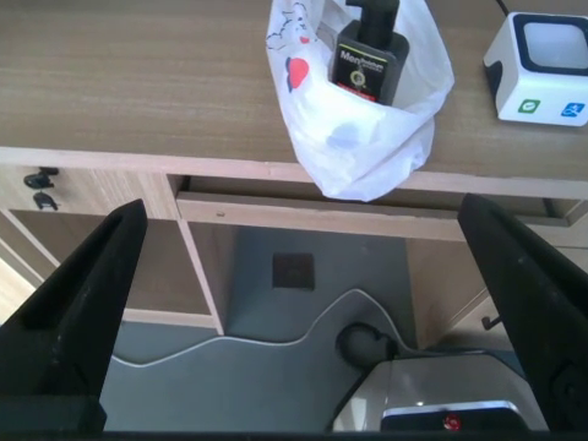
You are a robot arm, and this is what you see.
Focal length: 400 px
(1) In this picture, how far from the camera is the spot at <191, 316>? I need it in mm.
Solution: Roughly 919 mm from the viewpoint.
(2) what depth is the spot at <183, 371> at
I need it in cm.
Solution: Its depth is about 93.1 cm.
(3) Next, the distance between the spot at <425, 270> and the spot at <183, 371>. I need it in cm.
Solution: Estimated: 62.6 cm.
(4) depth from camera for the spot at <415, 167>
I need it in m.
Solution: 0.403 m from the camera.
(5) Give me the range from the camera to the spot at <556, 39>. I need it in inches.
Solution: 17.9 in.
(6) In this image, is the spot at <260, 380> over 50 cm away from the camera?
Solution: yes
